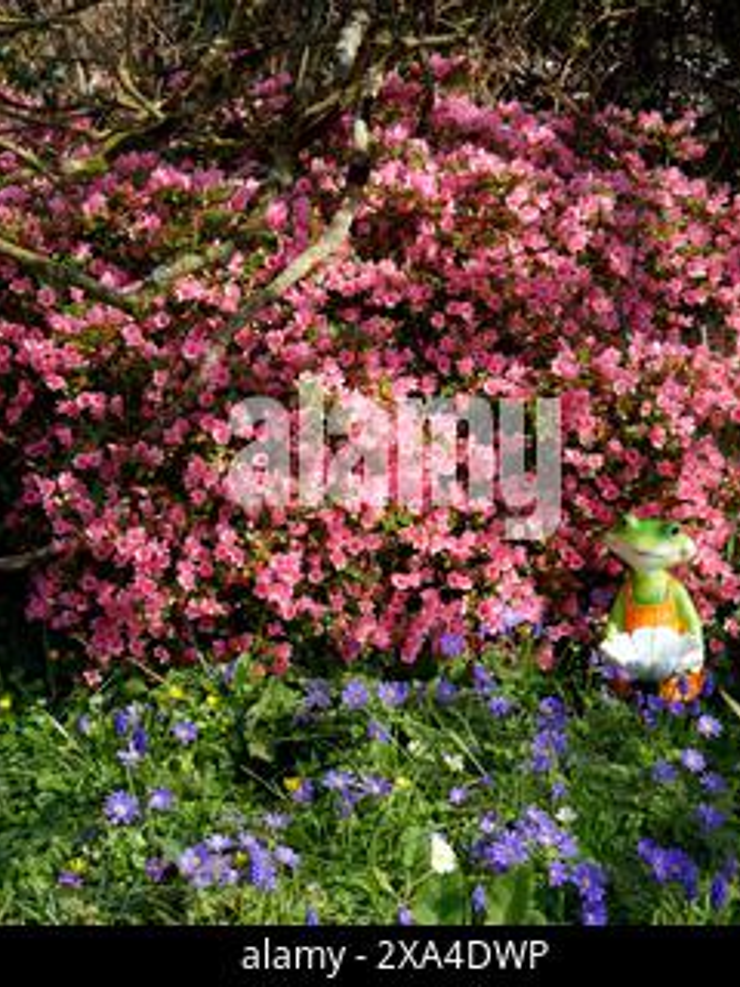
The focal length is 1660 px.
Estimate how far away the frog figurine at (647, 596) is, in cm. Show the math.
Edge pixels: (672, 521), (661, 697)
Real span ≈ 34.1 cm
Apparent span = √((672 - 661)² + (697 - 521)²) = 176 px
Distance = focal length × real span / apparent span = 1660 × 34.1 / 176 = 321.6 cm
